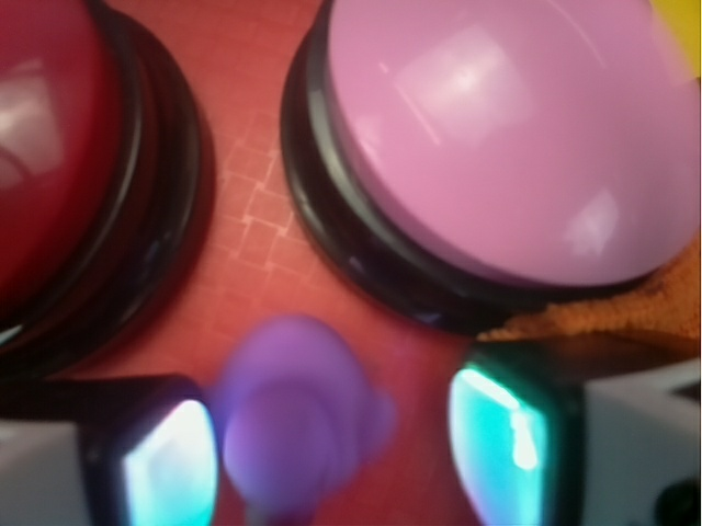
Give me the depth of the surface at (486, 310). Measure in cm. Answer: Approximately 5.9 cm
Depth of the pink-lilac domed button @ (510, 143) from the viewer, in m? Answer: Approximately 0.047 m
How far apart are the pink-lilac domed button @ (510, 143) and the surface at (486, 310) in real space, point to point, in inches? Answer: Approximately 1.0 in
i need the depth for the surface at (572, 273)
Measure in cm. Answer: Approximately 4.7 cm
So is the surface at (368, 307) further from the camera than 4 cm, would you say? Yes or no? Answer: Yes
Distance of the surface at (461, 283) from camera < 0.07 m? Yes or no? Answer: Yes
